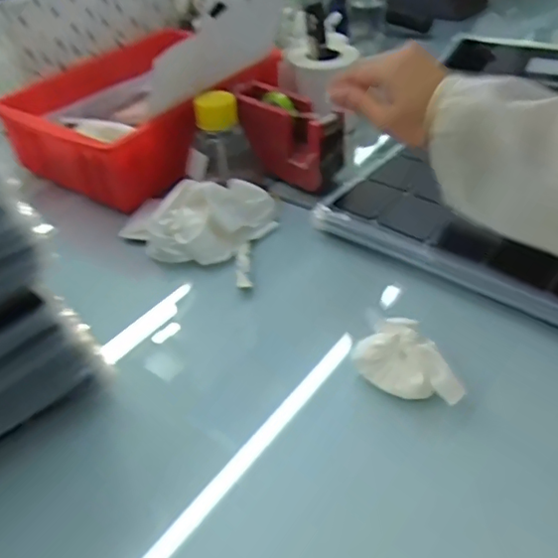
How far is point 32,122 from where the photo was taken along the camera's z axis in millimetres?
587

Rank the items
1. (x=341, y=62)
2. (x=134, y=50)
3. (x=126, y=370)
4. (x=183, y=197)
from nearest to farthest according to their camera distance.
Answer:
(x=183, y=197)
(x=341, y=62)
(x=134, y=50)
(x=126, y=370)

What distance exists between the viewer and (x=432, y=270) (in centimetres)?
48.0

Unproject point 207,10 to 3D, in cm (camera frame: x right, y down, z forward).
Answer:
(-9.3, -34.7, 74.4)

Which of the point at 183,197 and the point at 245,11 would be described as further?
the point at 245,11

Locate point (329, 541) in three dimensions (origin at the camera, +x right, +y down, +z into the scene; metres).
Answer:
(0.068, 0.354, 0.777)

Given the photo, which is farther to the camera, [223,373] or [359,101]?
[223,373]

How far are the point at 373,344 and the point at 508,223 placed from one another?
5.64 inches

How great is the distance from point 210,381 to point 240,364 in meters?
0.093

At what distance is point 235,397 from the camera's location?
57.87 inches

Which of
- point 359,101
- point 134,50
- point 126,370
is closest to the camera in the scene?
point 359,101

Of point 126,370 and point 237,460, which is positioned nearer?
point 237,460

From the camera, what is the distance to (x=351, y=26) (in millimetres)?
959

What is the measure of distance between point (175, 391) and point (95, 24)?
0.976 meters

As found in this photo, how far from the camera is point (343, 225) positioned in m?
0.528

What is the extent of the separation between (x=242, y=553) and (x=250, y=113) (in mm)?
576

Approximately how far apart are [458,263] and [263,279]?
879 millimetres

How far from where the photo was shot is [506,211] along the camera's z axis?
0.424 m

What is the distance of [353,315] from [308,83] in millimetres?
704

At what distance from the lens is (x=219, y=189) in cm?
55.6

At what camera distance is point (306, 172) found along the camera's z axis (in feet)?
1.966

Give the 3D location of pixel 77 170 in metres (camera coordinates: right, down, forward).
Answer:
(-0.210, -0.114, 0.602)

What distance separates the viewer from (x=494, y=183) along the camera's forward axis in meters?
0.410
